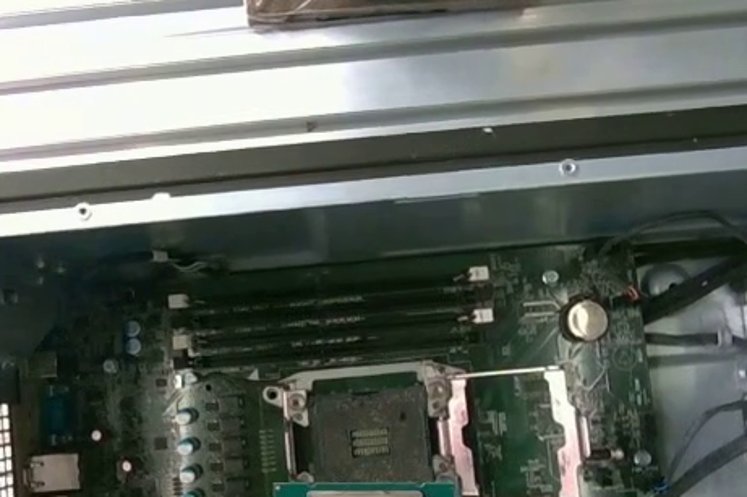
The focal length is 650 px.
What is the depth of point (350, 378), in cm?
32.4
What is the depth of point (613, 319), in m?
0.33
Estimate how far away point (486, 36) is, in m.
0.36
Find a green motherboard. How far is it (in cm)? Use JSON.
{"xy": [133, 462], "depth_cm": 32.2}
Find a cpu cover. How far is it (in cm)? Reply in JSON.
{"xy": [520, 436], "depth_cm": 32.1}
